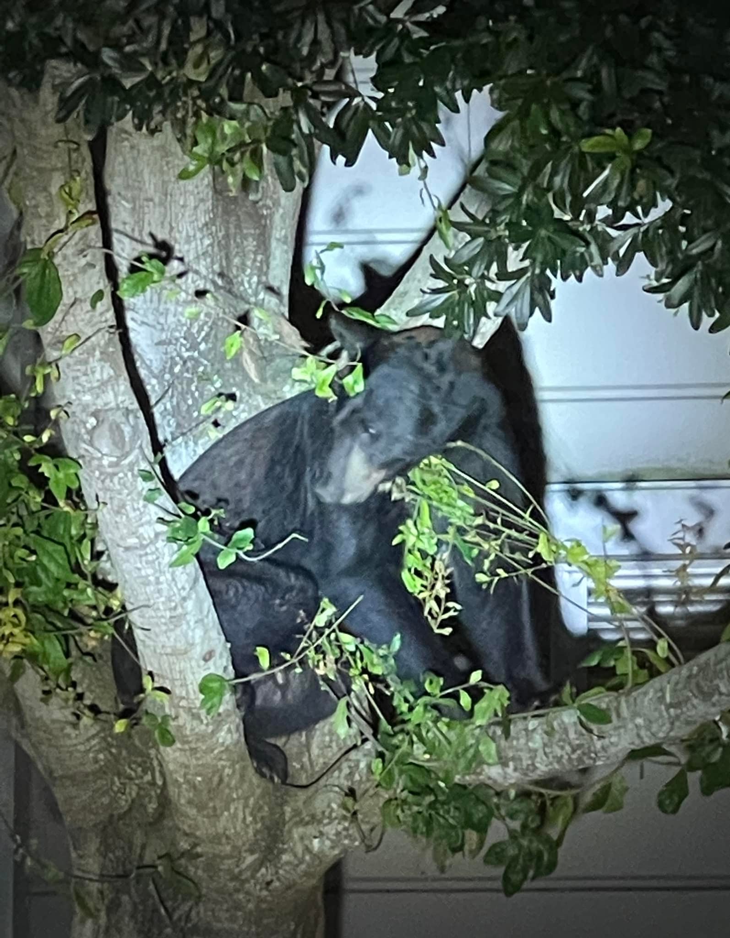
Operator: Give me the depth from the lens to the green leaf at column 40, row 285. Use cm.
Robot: about 281.7 cm
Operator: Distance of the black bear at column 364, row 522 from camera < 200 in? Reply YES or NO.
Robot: YES
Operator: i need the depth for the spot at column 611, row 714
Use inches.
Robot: about 111.8 in
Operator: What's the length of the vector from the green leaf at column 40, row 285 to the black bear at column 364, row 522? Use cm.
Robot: about 74.5 cm
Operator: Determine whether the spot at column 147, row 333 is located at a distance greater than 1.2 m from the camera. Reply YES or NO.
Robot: YES
